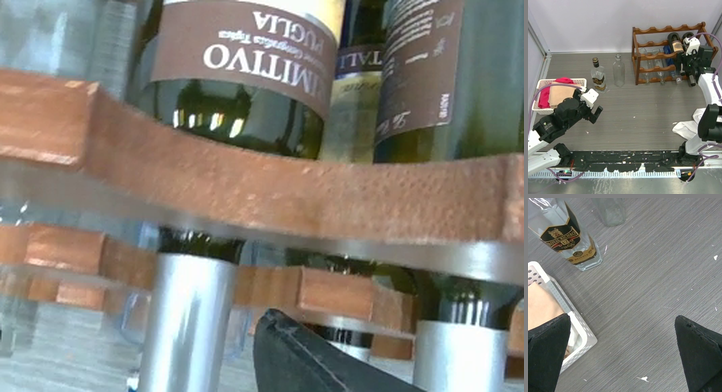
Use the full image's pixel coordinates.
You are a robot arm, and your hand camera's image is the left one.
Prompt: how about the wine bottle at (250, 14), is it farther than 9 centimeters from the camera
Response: yes

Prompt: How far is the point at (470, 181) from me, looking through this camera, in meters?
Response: Looks like 0.110 meters.

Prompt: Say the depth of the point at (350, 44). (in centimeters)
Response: The point at (350, 44) sits about 25.9 centimeters away.

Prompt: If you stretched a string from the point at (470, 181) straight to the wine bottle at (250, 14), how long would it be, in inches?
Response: Roughly 3.9 inches in a straight line.

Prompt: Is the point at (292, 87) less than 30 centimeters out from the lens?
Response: yes

